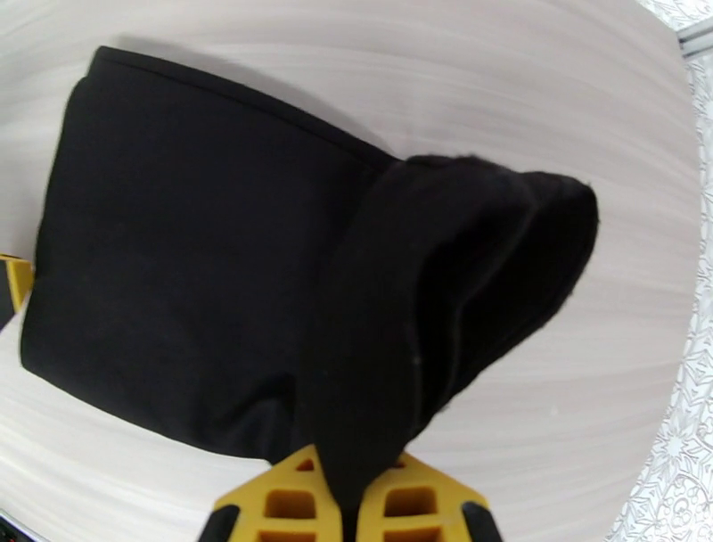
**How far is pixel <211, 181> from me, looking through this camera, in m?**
0.207 m

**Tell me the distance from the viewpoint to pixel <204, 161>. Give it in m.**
0.205 m

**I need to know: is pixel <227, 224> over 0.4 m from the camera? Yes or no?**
no

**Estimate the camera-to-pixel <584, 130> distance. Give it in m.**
0.222 m

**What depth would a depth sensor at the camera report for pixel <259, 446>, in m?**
0.226 m

